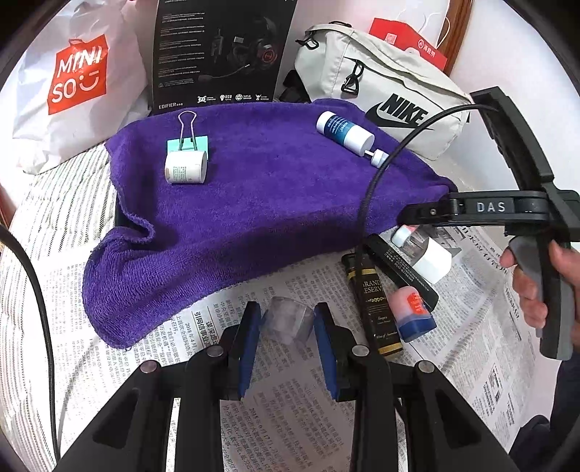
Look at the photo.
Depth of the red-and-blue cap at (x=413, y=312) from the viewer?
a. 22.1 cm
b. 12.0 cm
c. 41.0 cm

b

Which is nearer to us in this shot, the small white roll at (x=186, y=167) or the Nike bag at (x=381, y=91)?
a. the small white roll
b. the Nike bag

a

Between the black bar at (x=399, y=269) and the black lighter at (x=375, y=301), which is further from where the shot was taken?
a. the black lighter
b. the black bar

b

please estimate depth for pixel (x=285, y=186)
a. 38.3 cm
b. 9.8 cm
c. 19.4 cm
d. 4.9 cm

c

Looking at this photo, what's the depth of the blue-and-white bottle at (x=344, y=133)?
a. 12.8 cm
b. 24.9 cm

b

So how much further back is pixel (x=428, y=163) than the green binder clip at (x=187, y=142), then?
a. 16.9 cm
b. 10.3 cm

a

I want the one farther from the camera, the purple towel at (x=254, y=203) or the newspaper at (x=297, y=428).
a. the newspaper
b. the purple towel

b

